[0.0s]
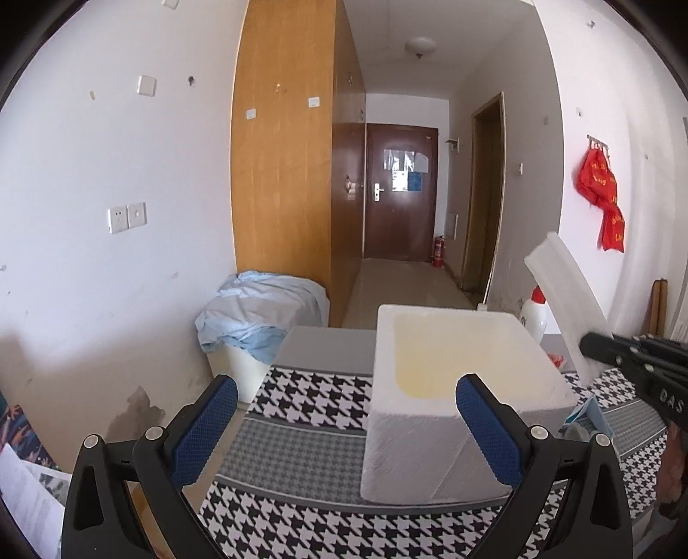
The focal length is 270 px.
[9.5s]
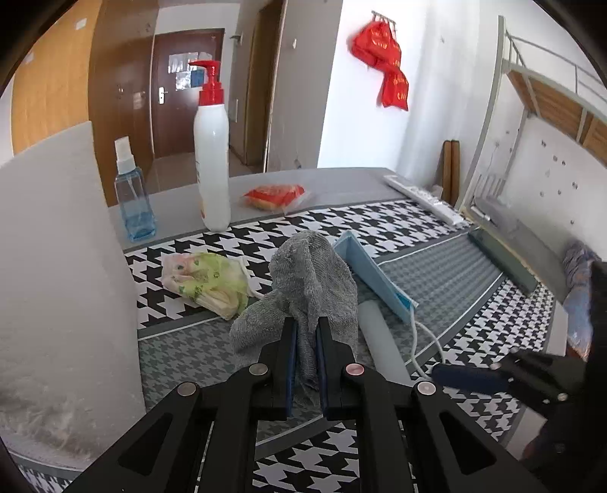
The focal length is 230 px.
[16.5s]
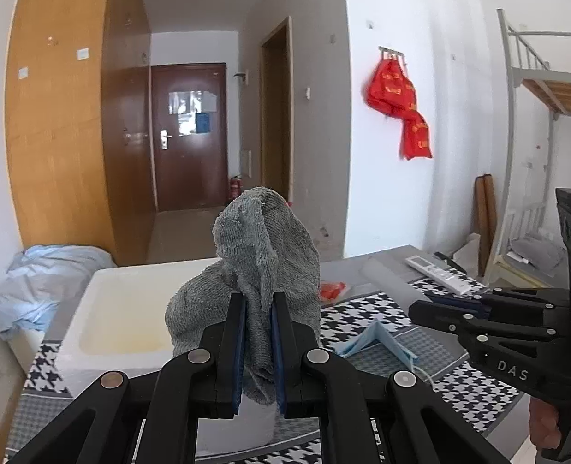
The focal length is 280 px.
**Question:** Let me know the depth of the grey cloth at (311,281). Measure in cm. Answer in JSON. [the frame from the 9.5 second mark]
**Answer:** {"value_cm": 11.0}

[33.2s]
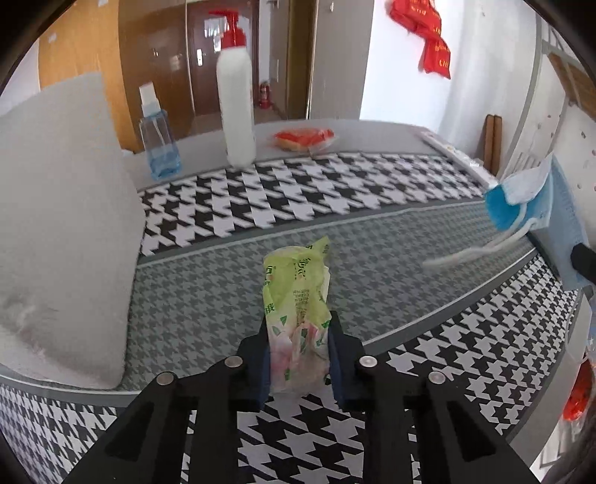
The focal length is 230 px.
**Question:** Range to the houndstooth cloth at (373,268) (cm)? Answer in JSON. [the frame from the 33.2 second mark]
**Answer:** {"value_cm": 16.1}

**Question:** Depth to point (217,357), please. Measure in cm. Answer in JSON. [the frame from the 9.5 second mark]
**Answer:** {"value_cm": 15.2}

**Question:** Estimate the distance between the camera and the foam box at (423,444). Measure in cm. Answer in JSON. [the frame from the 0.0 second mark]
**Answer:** {"value_cm": 16.9}

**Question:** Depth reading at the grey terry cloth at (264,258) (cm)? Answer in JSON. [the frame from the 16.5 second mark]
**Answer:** {"value_cm": 10.8}

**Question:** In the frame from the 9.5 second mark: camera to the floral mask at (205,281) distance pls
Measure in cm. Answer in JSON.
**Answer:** {"value_cm": 17.1}

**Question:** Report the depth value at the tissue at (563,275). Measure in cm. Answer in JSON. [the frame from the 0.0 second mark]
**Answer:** {"value_cm": 15.1}

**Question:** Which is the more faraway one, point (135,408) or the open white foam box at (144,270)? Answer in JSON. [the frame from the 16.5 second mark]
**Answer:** {"value": "open white foam box at (144,270)"}

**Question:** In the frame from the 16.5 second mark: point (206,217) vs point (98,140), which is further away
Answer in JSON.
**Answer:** {"value": "point (206,217)"}

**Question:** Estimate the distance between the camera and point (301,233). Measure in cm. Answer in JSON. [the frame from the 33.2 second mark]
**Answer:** {"value_cm": 18.0}

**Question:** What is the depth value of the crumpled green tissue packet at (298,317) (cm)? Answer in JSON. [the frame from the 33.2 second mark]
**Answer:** {"value_cm": 10.0}

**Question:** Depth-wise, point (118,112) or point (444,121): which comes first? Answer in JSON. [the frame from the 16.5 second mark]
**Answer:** {"value": "point (118,112)"}

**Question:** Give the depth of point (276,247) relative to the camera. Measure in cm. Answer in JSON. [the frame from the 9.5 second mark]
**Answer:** {"value_cm": 25.4}

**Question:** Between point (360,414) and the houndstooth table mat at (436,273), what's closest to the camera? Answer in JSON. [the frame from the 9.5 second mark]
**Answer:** {"value": "point (360,414)"}

